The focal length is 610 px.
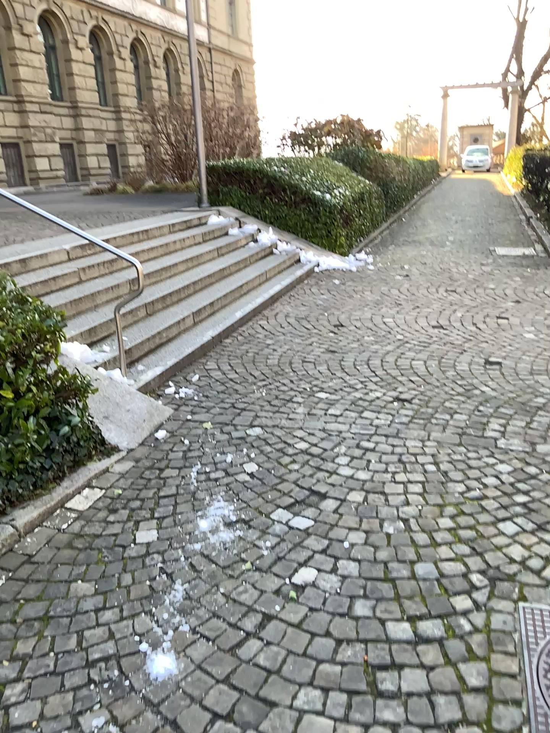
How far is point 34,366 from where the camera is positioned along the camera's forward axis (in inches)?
123

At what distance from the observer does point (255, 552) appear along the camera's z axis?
8.63 feet

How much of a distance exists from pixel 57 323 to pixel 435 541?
2.24m

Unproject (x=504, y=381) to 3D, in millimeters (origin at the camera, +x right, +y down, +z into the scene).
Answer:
(1717, 167, 4520)

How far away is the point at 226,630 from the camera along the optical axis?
7.21ft

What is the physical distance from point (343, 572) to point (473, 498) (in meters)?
0.88

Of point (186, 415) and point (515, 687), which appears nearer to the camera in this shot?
point (515, 687)

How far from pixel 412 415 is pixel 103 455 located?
1977 mm

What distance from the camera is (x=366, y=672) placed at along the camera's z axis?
1.98 metres

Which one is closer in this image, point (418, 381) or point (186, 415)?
point (186, 415)

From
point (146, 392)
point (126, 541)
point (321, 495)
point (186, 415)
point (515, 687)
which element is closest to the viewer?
point (515, 687)

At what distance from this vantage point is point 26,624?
2.28 metres

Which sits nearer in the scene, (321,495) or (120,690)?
(120,690)

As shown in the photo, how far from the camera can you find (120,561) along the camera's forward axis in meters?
2.64

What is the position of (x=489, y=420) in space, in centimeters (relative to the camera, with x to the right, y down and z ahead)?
(138, 40, 386)

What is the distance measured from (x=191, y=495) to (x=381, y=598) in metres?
1.19

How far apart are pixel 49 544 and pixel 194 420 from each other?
1.46m

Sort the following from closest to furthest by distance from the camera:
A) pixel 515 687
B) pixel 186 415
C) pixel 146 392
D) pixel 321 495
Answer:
pixel 515 687 → pixel 321 495 → pixel 186 415 → pixel 146 392

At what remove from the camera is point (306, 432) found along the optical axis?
150 inches

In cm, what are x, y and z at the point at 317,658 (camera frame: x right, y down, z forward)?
(15, 101, 205)

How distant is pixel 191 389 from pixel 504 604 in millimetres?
2832

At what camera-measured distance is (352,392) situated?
14.5 feet

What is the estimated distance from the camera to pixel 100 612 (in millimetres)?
2326
